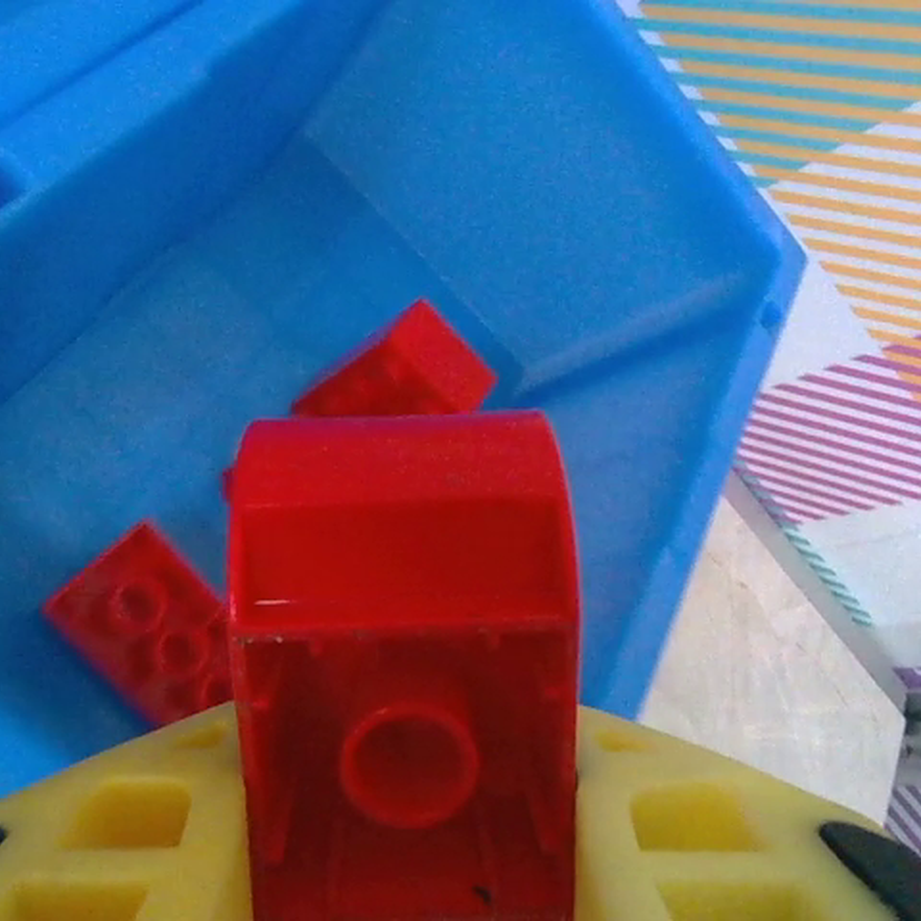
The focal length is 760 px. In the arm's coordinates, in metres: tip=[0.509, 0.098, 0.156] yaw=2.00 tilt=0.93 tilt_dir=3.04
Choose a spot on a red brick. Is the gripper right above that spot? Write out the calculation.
Red brick: at (403, 636)
Spot straight below the gripper: (143, 725)
Error right in the picture ~ -0.018 m (measured in the arm's xy plane; from this camera angle, the point appears right of the landing spot)
Error up in the picture ~ 0.011 m
Picture right, in the arm's axes = (cos(yaw), sin(yaw)) = (cos(2.00), sin(2.00)) = (-0.416, 0.909)
Picture up, in the arm's axes = (-sin(yaw), cos(yaw)) = (-0.909, -0.416)
Move = error right * picture right + error up * picture up = -0.018 * (-0.416, 0.909) + 0.011 * (-0.909, -0.416) = (-0.003, -0.021) m
New position = tip + move = (0.509, 0.098) + (-0.003, -0.021) = (0.506, 0.077) m
Length of the move = sqrt((-0.003)**2 + (-0.021)**2) = 0.021 m
Lined up (within 0.02 m)? 0.021 >= 0.02, so no
